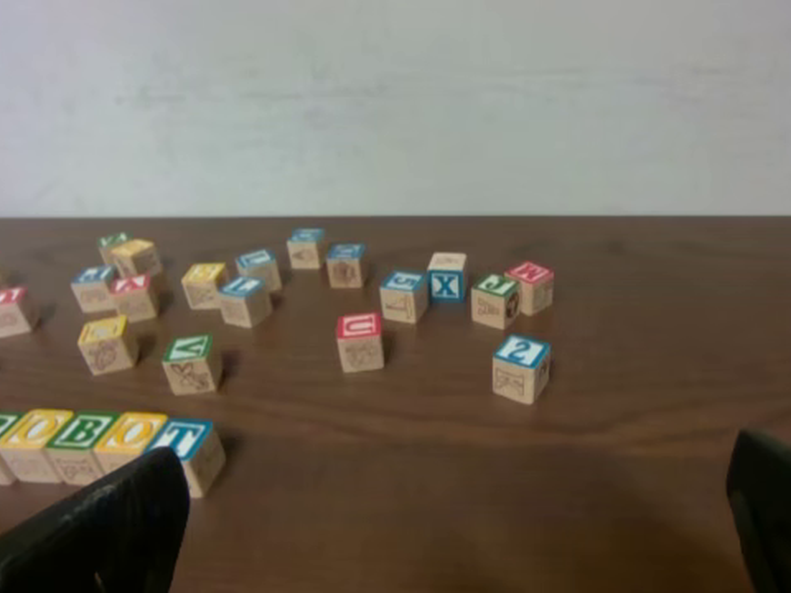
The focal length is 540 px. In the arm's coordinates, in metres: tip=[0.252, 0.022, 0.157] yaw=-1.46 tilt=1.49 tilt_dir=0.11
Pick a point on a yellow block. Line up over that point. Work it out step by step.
Yellow block: at (42, 422)
Where the gripper would land: below the picture
Error right in the picture ≈ -0.247 m
Error up in the picture ≈ 0.170 m
Picture right, in the arm's axes = (cos(yaw), sin(yaw)) = (cos(-1.46), sin(-1.46)) = (0.111, -0.994)
Picture up, in the arm's axes = (-sin(yaw), cos(yaw)) = (0.994, 0.111)
Move = error right × picture right + error up × picture up = -0.247 × (0.111, -0.994) + 0.170 × (0.994, 0.111) = (0.142, 0.264) m
Goal = tip + move = (0.252, 0.022) + (0.142, 0.264) = (0.394, 0.286) m
Length of the move = √(0.142² + 0.264²) = 0.300 m
Lined up before the move (within 0.02 m)? 0.300 ≥ 0.02, so no
